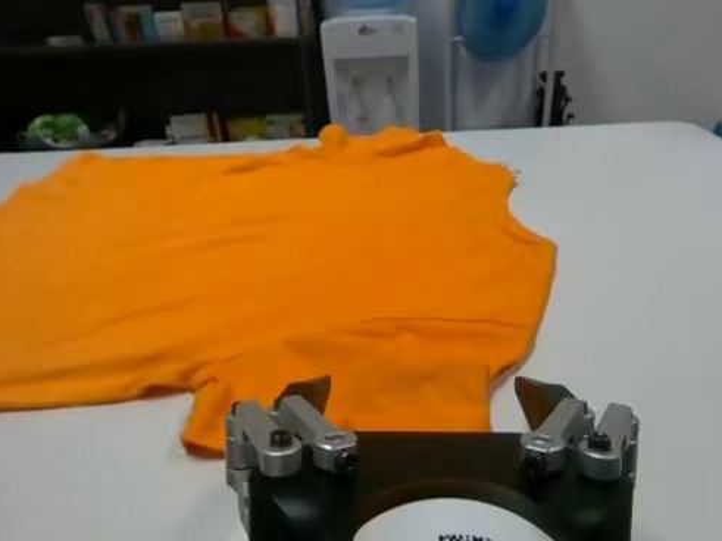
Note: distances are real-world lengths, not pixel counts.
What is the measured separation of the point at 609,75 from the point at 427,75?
2.336 ft

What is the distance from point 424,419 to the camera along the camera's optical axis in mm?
230

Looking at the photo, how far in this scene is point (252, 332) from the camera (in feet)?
1.003

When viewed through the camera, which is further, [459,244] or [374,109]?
[374,109]

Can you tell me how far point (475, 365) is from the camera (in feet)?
0.828

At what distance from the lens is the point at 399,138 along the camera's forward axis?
2.003 feet

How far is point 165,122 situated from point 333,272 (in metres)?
1.936

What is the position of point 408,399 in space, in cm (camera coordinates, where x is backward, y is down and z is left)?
(-24.3, 6.5, -2.4)

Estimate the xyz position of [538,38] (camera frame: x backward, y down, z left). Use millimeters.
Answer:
(-1724, -855, -658)

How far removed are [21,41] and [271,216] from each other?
199.8 cm

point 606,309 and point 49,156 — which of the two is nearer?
point 606,309

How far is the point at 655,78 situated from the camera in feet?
5.807

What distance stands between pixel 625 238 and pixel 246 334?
0.298m

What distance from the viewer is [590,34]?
172.4 cm

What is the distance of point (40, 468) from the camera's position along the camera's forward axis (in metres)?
0.236

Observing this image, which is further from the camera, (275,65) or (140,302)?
(275,65)

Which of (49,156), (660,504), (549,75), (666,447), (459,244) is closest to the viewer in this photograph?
(660,504)

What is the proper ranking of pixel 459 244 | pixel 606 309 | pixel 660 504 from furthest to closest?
pixel 459 244 > pixel 606 309 > pixel 660 504

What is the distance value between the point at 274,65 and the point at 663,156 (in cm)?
165.4

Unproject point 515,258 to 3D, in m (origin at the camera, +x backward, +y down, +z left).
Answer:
(-0.355, -0.009, -0.117)

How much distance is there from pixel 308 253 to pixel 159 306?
11.5 cm

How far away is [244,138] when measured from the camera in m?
1.917

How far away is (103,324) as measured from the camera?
1.083ft
